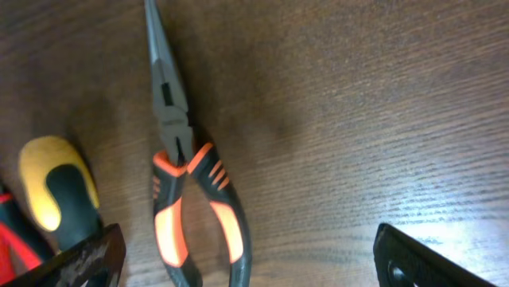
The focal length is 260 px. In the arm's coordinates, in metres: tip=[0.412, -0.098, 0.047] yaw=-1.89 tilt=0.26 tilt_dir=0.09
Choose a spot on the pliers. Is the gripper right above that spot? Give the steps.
Pliers: pixel (188, 156)
Going straight down, the gripper lands at: (262, 186)
Offset right in the image ≈ -0.038 m
Offset up in the image ≈ 0.019 m
Image right, in the arm's axes = (cos(yaw), sin(yaw)) = (cos(-1.89), sin(-1.89)) = (-0.314, -0.949)
Image up, in the arm's axes = (-sin(yaw), cos(yaw)) = (0.949, -0.314)
Move = offset right × image right + offset up × image up = -0.038 × (-0.314, -0.949) + 0.019 × (0.949, -0.314) = (0.030, 0.030) m
Target = tip + move = (0.412, -0.098) + (0.030, 0.030) = (0.442, -0.068) m
Distance to move = √(0.030² + 0.030²) = 0.042 m
Lined up (within 0.02 m)? 0.042 ≥ 0.02, so no
